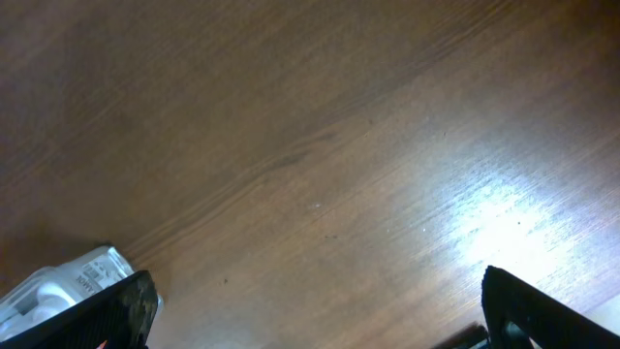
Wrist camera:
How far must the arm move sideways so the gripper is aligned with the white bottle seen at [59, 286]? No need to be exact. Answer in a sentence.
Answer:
The TCP must translate sideways to align with the white bottle seen at [59, 286], by 10 inches to the left.
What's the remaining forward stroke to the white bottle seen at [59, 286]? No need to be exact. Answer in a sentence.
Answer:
Looking down the gripper's axis, the fingertips are behind the white bottle seen at [59, 286] by 6 inches.
